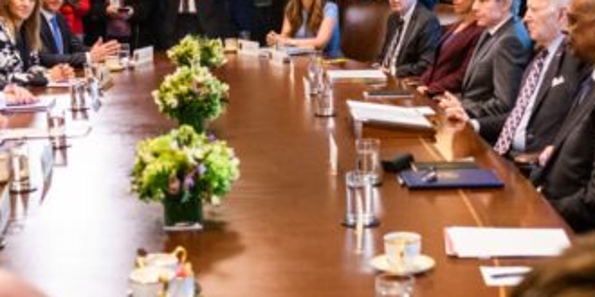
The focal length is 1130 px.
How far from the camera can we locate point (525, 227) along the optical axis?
2.48 m

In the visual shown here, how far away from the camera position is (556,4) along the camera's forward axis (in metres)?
4.01

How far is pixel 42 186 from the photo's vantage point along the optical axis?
2979mm

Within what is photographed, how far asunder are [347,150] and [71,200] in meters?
0.92

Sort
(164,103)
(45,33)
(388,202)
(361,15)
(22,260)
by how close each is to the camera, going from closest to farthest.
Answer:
(22,260), (388,202), (164,103), (45,33), (361,15)

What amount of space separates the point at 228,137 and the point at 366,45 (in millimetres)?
3646

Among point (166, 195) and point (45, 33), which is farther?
point (45, 33)

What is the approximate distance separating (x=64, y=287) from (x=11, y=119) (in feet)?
7.68

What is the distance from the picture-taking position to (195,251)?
7.69 feet

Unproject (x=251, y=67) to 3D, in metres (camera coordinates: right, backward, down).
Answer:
(-0.24, -5.79, -0.42)

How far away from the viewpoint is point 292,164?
320 centimetres

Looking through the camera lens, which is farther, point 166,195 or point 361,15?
point 361,15

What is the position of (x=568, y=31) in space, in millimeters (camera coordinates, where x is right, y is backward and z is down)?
(845, -3502, -365)

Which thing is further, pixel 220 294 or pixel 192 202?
pixel 192 202

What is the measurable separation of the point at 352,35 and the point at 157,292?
550 cm

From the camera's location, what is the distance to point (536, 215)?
8.52 feet

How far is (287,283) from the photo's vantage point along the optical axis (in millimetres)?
2105

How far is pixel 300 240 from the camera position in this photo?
240 cm

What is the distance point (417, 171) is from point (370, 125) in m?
0.83

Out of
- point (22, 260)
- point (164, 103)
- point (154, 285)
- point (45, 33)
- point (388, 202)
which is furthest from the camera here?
point (45, 33)

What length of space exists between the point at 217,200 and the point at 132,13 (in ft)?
16.8

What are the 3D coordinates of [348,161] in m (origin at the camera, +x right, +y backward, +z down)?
(0.15, -3.21, 0.04)

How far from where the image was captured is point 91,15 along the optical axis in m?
7.68
